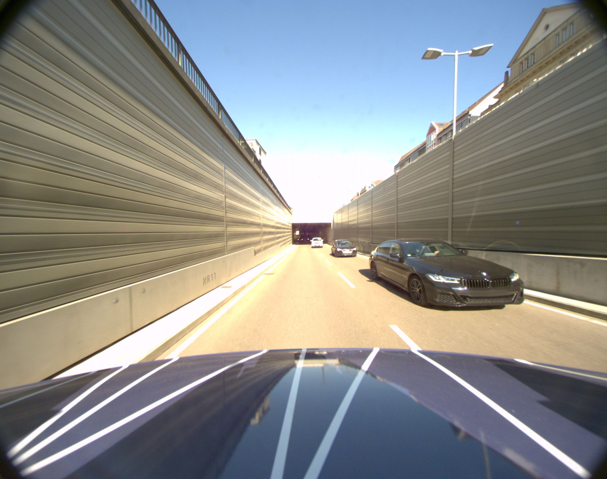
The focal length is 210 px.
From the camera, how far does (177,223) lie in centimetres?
463

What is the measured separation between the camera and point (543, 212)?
5.00 meters

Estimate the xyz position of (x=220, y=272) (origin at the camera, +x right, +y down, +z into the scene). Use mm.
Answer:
(-2658, 975, 6770)

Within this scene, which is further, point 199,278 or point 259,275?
point 259,275

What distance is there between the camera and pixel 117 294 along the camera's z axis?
3.12 m

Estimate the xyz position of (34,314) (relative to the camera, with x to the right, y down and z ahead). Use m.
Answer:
(-2.75, 0.74, 2.16)

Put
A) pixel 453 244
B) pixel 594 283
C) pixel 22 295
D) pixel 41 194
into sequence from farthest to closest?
pixel 453 244 → pixel 594 283 → pixel 41 194 → pixel 22 295

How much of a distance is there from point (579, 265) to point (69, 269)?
8.43m

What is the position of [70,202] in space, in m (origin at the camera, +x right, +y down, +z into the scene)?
(-2.76, -0.46, 2.51)

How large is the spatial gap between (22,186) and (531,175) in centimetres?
895

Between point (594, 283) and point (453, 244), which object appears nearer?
point (594, 283)

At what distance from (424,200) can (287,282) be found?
743cm

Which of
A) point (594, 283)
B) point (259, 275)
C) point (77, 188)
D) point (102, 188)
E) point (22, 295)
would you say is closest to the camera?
point (22, 295)

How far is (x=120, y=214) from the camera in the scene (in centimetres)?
319

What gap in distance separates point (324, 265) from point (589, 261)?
10.3 metres

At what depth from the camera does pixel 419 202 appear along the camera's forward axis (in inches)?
411

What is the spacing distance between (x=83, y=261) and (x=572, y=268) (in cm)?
835

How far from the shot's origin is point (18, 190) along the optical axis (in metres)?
2.06

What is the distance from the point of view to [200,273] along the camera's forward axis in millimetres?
5454

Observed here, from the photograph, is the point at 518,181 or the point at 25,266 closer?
the point at 25,266

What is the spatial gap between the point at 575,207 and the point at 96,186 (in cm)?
849

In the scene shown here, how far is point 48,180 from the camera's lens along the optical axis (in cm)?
230

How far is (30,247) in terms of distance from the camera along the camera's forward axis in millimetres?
2138
